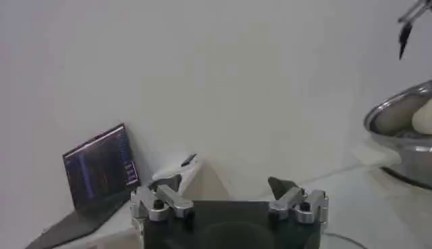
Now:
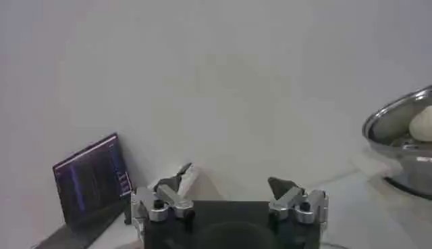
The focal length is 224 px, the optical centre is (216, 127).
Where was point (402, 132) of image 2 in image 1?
[405, 125]
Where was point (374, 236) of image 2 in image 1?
[373, 226]
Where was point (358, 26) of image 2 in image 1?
[365, 19]
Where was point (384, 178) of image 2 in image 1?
[382, 168]
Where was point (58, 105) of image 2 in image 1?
[68, 95]
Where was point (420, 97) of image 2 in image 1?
[423, 91]
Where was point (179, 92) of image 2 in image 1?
[185, 83]
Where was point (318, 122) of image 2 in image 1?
[323, 116]
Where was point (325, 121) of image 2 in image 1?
[329, 114]
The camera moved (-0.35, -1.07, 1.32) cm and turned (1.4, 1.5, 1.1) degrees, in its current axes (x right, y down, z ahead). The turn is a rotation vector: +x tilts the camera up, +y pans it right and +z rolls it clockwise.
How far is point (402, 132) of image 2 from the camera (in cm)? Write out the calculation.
Match in image 1: (405, 125)
Lens distortion: small
Corrected for the turn = (405, 125) rotated by (-1.4, -1.5, -1.1) degrees = (395, 127)
Disparity in x = 395 - 402 = -7 px, too small to triangulate
Depth by eye ≈ 44.1 cm
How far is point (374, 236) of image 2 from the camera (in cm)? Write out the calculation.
Match in image 1: (373, 226)
Lens distortion: small
Corrected for the turn = (373, 226) rotated by (-1.4, -1.5, -1.1) degrees = (368, 228)
Disparity in y = 228 - 236 = -8 px, too small to triangulate
Depth by eye ≈ 46.5 cm
